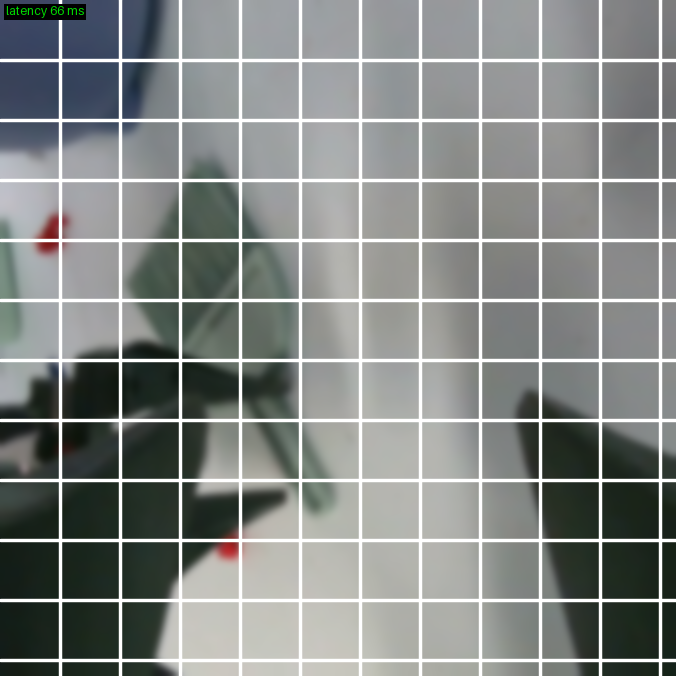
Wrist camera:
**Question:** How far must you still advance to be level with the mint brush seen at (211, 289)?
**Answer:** About 14.6 cm.

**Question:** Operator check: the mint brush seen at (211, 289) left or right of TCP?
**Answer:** Left.

